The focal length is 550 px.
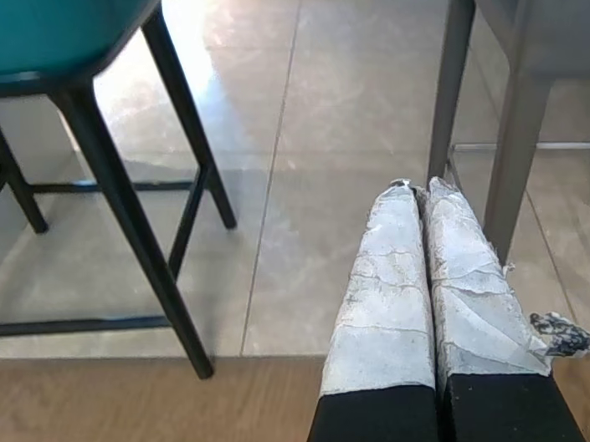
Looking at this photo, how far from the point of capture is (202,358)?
880 millimetres

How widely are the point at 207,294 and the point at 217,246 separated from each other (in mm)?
124

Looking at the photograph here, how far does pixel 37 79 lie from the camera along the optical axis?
0.575 m

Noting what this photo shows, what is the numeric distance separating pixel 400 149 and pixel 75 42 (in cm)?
91.4

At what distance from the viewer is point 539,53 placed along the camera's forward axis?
0.518 meters

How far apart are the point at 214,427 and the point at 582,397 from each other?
586 mm

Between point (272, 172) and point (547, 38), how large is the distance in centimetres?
85.8

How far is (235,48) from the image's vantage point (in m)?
1.813

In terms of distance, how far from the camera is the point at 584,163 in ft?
4.100

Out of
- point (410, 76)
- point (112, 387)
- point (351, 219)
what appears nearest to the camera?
point (112, 387)

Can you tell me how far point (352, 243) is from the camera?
1120 mm

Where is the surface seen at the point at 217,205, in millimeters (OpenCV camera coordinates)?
(-150, -29, 1112)

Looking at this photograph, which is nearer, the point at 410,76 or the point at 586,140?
the point at 586,140

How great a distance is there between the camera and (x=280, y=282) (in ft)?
3.445

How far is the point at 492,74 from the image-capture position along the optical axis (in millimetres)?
1600

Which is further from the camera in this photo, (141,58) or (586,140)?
(141,58)

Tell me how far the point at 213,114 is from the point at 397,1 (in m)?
0.978

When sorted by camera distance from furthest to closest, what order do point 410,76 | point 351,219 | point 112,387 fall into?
point 410,76 → point 351,219 → point 112,387

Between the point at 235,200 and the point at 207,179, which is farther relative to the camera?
the point at 235,200

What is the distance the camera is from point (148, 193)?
1.279 meters

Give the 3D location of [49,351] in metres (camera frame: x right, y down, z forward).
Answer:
(-0.412, 0.223, 0.978)

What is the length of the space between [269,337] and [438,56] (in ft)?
3.805

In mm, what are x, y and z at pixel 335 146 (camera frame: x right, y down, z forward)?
(105, -186, 1368)
